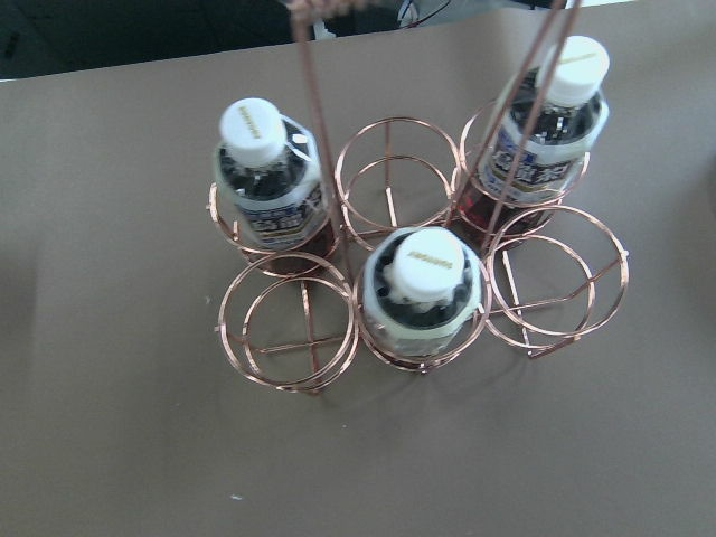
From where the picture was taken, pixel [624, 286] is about forty-six centimetres away.
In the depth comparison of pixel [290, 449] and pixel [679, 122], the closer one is pixel [290, 449].
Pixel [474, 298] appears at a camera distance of thirty centimetres.
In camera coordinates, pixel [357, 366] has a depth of forty-six centimetres.
